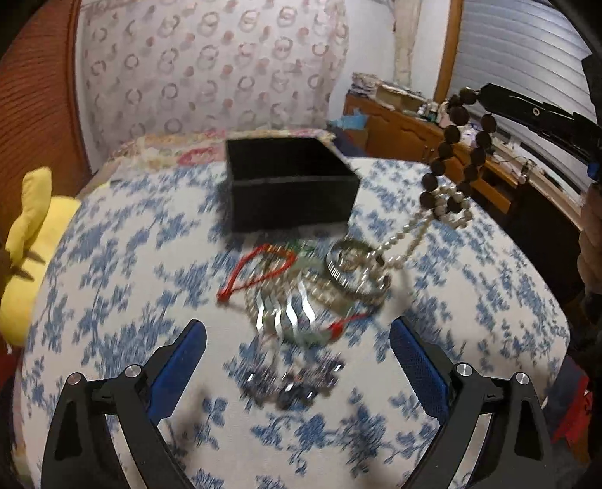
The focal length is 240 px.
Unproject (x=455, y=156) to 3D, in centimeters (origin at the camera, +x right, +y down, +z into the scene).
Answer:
(93.6, -54.4, 115.7)

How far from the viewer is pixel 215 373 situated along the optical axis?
0.436 ft

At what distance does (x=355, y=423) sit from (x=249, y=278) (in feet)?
0.456

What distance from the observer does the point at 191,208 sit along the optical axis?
256 mm

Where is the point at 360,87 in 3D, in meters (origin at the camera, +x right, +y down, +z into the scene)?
(0.568, -1.494, 1.858)

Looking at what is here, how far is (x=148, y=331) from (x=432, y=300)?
0.246 metres

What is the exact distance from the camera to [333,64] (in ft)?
5.645

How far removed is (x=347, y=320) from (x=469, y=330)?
12.7 cm

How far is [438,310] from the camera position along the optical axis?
190mm

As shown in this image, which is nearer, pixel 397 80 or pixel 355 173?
pixel 355 173

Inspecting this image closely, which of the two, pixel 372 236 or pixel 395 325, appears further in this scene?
pixel 372 236

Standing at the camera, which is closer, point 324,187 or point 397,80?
point 324,187

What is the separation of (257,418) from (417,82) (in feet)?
7.961

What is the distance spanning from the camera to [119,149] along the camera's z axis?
0.959m

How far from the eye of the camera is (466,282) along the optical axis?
220mm

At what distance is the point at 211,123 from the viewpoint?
5.862 ft

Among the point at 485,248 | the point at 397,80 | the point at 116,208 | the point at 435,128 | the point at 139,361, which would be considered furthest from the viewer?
the point at 397,80

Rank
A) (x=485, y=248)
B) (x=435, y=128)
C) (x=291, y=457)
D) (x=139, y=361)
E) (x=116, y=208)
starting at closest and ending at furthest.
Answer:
(x=291, y=457), (x=139, y=361), (x=116, y=208), (x=485, y=248), (x=435, y=128)

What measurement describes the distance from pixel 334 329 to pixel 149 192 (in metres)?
0.290

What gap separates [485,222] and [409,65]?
2.106 metres

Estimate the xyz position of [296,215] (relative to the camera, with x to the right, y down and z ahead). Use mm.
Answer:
(-5, -29, 237)

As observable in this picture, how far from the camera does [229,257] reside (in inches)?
8.24

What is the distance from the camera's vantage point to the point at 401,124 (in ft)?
4.918
